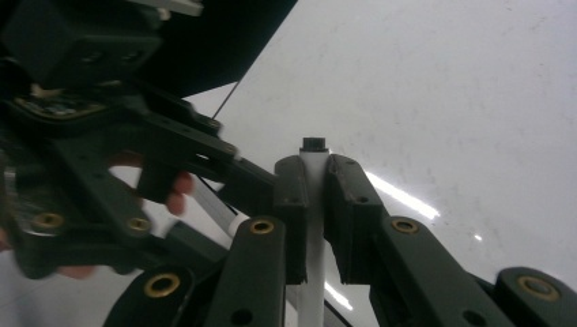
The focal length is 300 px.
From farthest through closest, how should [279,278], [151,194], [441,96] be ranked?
[441,96]
[151,194]
[279,278]

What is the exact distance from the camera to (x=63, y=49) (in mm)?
113

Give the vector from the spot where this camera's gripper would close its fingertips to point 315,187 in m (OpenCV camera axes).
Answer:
(0.000, 0.001, -0.017)

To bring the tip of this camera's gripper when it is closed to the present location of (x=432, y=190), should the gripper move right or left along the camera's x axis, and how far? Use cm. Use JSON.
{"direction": "right", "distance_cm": 8.9}

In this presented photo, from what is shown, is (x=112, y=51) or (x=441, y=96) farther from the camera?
(x=441, y=96)

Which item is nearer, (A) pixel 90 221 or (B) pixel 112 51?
(A) pixel 90 221

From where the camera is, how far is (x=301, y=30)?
314mm

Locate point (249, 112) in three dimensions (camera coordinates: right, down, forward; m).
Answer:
(-0.040, -0.053, 0.308)

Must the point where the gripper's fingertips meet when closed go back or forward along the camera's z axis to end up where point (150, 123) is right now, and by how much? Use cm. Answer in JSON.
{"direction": "forward", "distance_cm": 2.8}

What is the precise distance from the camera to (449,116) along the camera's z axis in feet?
0.695

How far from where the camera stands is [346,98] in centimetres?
25.9

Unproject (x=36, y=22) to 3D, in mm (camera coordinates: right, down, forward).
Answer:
(-92, -51, 107)

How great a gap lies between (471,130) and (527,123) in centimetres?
3.1

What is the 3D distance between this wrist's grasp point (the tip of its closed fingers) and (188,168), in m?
0.071

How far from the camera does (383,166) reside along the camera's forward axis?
22.2 cm

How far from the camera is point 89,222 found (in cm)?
8.8

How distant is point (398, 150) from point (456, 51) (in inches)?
3.58

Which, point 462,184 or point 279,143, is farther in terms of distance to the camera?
point 279,143

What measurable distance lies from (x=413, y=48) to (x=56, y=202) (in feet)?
0.845

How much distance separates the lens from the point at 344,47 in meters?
0.279

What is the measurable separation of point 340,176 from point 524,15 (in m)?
0.229

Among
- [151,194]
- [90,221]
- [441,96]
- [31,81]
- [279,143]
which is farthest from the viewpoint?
[279,143]

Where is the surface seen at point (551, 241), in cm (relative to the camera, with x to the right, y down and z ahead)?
(14.5, 4.3, 16.2)

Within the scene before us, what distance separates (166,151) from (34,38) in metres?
0.065

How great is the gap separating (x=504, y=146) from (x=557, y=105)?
3.9 cm

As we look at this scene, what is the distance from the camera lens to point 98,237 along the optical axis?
0.087 meters

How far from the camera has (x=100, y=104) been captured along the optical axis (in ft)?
0.432
